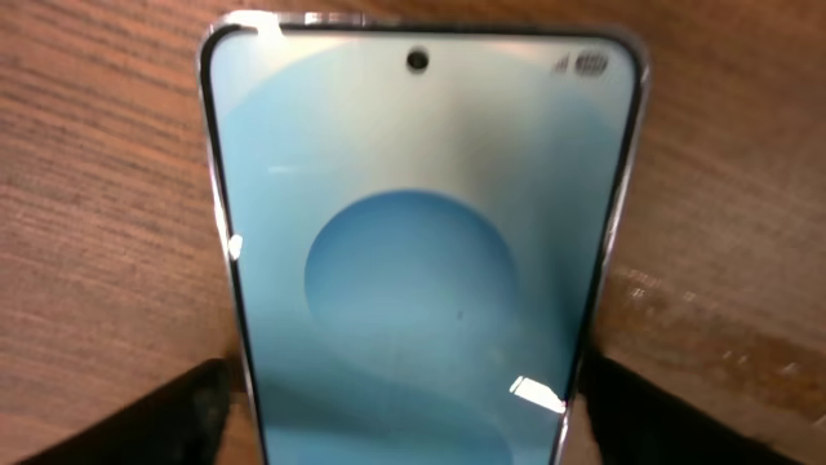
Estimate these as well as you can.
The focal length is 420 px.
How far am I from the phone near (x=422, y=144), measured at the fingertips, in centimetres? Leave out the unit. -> 5.4
